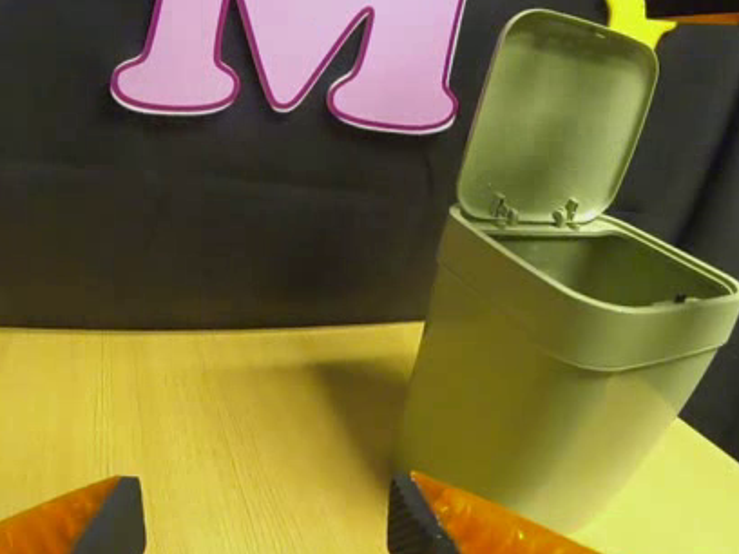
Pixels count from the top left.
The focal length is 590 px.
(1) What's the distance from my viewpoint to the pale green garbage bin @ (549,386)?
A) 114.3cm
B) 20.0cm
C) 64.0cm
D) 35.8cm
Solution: D
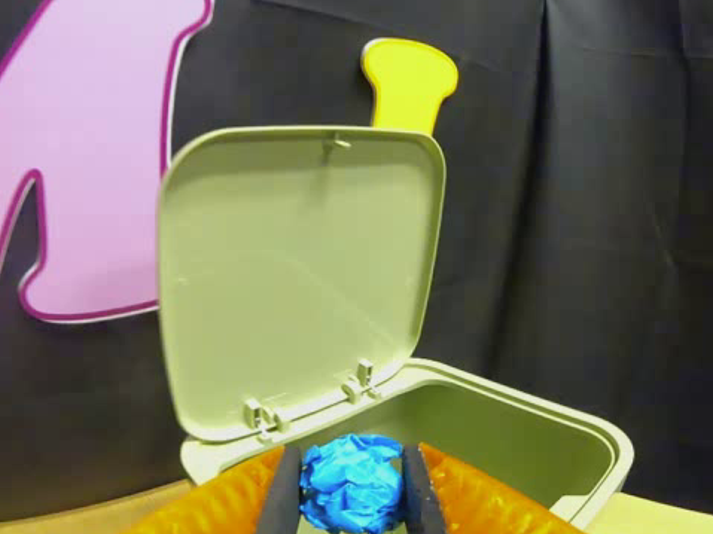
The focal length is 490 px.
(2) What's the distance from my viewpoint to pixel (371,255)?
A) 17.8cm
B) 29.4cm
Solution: B
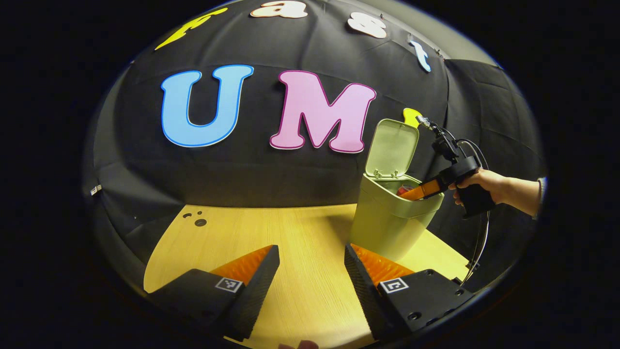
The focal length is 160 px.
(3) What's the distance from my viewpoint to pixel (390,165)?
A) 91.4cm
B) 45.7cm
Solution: B
